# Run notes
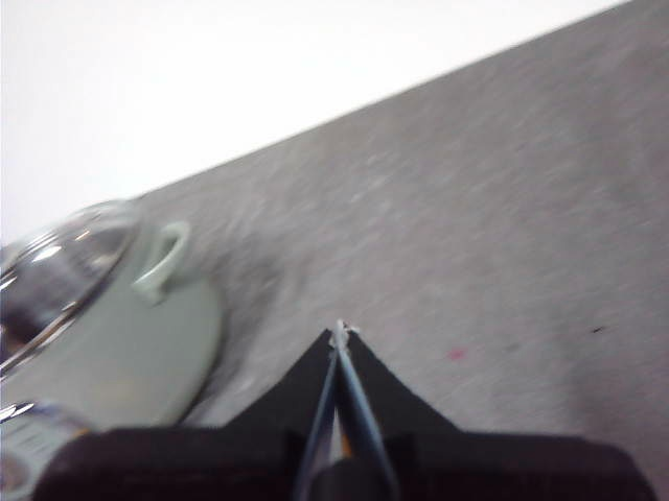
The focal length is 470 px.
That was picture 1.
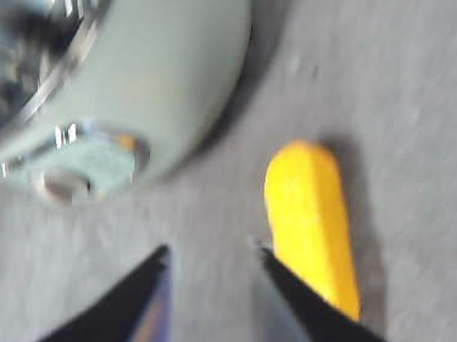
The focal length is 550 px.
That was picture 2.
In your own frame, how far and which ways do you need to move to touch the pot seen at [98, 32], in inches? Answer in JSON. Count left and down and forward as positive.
{"left_in": 2.6, "down_in": -0.9, "forward_in": 7.7}

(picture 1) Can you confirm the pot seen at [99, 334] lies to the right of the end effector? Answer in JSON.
{"result": false}

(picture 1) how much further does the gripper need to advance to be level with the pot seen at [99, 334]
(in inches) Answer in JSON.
{"result_in": 6.6}

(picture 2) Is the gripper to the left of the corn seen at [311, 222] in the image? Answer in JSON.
{"result": true}

